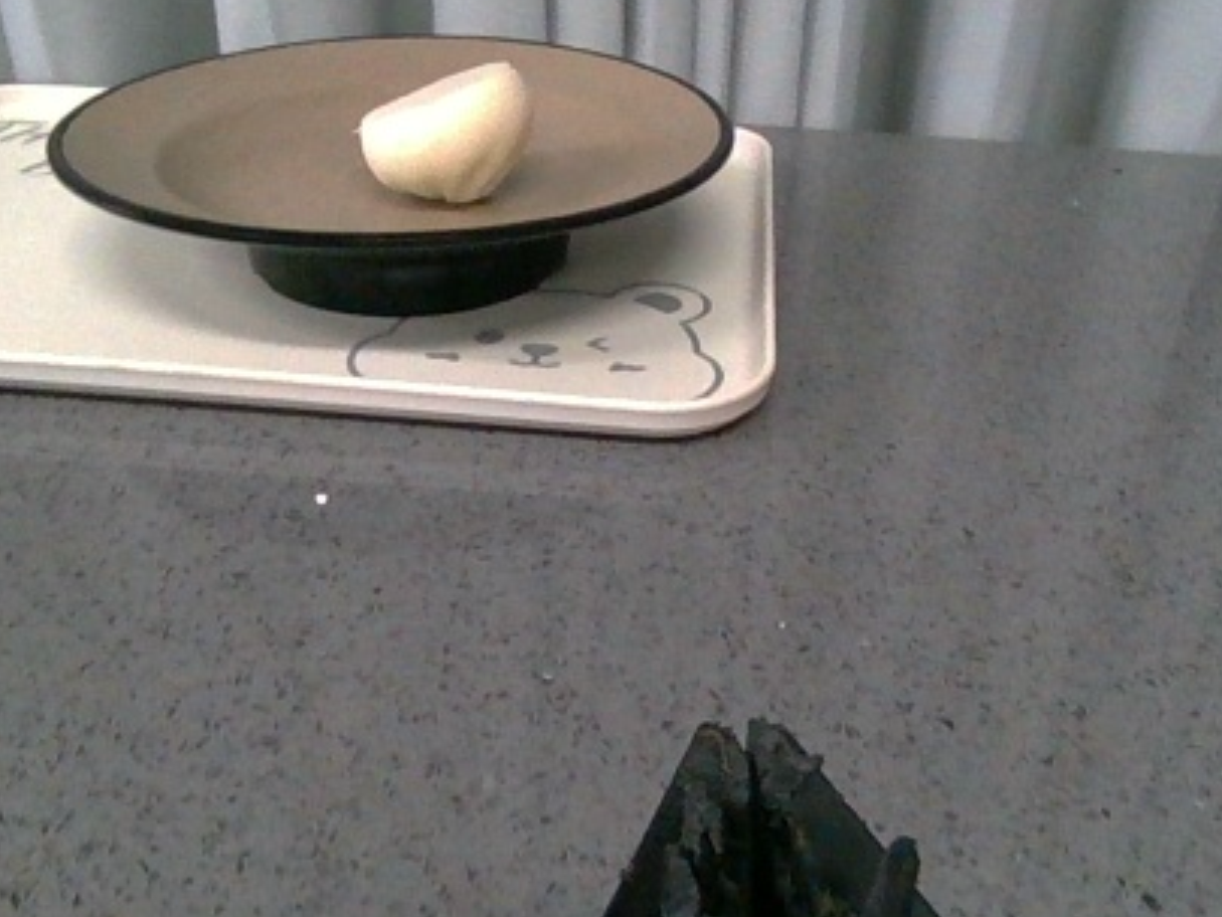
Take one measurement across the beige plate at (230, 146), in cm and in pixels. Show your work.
Actual size: about 22.1 cm
Opposite edges: (52, 141), (731, 141)
Apparent size = 731 - 52 = 679 px
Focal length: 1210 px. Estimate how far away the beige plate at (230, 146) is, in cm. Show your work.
Distance from the camera = focal length * actual size / apparent size = 1210 * 22.1 / 679 = 39.4 cm
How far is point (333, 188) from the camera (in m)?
0.425
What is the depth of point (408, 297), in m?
0.388
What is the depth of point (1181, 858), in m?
0.213
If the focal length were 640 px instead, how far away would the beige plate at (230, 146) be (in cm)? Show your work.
Distance from the camera = focal length * actual size / apparent size = 640 * 22.1 / 679 = 20.8 cm
